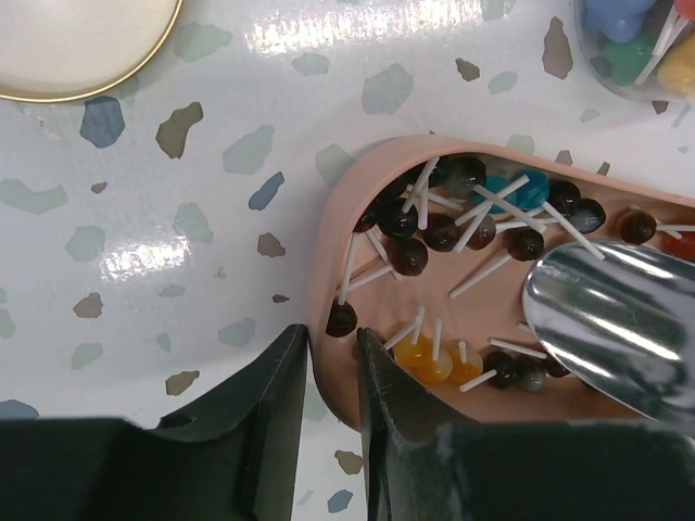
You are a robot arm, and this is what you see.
What forward distance along the gripper's axis separates the fingertips from the cream round disc located at (66,49), in cm? A rough figure will do. Answer: Ignoring sideways offset, the cream round disc located at (66,49) is ahead of the fingertips along the tool axis by 4 centimetres.
Robot, how far forward along the gripper's pointing direction is the scoop located at (614,317) from your fingertips, in cm? A rough figure will do. Answer: In the pointing direction, the distance still to close between the jaws and the scoop located at (614,317) is 2 centimetres.
How distant is the jar located at (619,32) from the gripper fingertips, in cm? A rough figure will do. Answer: The Euclidean distance from the gripper fingertips to the jar located at (619,32) is 14 centimetres.
